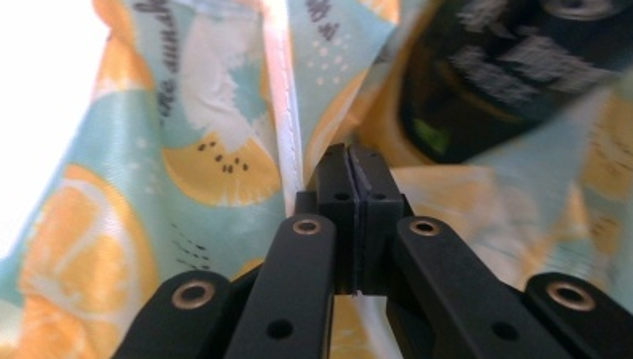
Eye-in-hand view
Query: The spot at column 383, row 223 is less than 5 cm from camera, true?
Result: Nope
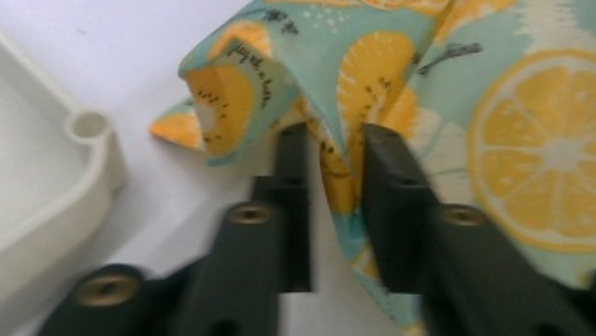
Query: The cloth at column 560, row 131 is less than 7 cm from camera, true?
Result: Nope
